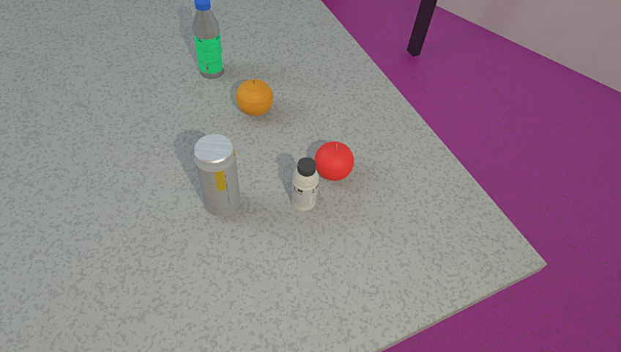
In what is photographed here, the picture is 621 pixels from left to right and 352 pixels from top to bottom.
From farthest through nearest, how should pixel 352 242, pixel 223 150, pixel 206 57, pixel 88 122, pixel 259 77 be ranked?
pixel 259 77, pixel 206 57, pixel 88 122, pixel 352 242, pixel 223 150

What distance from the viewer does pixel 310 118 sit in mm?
893

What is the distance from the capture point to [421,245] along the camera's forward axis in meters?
0.726

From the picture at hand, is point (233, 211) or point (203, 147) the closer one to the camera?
point (203, 147)

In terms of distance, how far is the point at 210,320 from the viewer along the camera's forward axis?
0.626m

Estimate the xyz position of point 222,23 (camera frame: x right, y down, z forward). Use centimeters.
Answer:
(-22.2, -38.4, 107.7)

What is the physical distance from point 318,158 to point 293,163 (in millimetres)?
71

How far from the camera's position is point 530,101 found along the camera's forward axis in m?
2.422

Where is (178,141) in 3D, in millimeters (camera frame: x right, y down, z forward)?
(-256, -66, 829)

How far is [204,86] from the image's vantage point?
0.929m

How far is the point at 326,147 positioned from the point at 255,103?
0.179m

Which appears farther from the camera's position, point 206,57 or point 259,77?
point 259,77

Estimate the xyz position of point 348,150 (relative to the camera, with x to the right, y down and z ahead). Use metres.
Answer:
(0.069, -0.045, 0.765)

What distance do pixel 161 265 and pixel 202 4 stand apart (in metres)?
0.491

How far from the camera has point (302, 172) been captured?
0.679m

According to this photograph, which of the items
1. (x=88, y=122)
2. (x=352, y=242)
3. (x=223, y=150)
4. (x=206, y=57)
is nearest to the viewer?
(x=223, y=150)

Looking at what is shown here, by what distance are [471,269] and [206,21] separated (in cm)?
67.0

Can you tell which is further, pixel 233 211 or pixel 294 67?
pixel 294 67

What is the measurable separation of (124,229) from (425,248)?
0.502 m

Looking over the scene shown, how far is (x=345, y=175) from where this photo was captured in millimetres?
766

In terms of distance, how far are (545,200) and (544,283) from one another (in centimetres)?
43.7

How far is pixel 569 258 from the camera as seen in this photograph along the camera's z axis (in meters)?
1.817

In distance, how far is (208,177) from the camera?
0.641 meters
